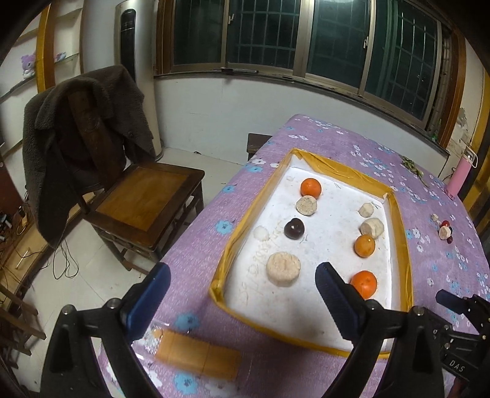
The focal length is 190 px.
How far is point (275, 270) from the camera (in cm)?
17.6
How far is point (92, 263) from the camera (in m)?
0.89
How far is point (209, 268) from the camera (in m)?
0.20
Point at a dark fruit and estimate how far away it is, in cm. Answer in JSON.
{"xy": [295, 228], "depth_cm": 22.7}
